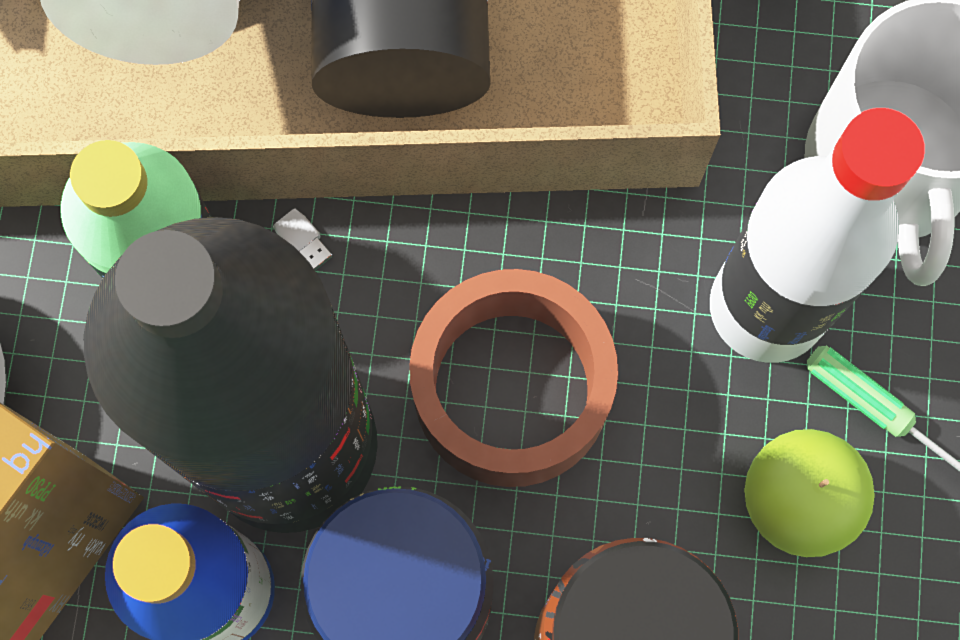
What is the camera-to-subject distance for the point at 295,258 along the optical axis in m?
0.546

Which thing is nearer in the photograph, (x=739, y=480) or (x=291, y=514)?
(x=291, y=514)

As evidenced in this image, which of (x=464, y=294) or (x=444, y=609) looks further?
(x=464, y=294)

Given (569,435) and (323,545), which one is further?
(569,435)

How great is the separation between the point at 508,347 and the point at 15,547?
0.264 m

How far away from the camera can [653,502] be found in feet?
2.508

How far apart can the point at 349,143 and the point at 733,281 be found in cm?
19.0

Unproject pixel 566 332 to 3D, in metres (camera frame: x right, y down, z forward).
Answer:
(0.043, 0.006, 0.773)

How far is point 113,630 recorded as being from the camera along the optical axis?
0.750m

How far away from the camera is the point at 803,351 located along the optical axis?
77.3 centimetres

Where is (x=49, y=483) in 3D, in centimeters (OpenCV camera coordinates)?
(-17.3, 6.6, 62.7)

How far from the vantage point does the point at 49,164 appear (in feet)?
2.435

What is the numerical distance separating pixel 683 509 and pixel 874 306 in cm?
14.3

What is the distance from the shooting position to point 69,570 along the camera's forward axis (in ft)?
2.377

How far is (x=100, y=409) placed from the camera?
77.6 cm

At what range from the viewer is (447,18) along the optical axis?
0.735 meters

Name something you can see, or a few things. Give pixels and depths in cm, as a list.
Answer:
- mug [922,90]: 81.2 cm
- bottle [188,577]: 61.2 cm

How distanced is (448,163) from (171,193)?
14.2 centimetres
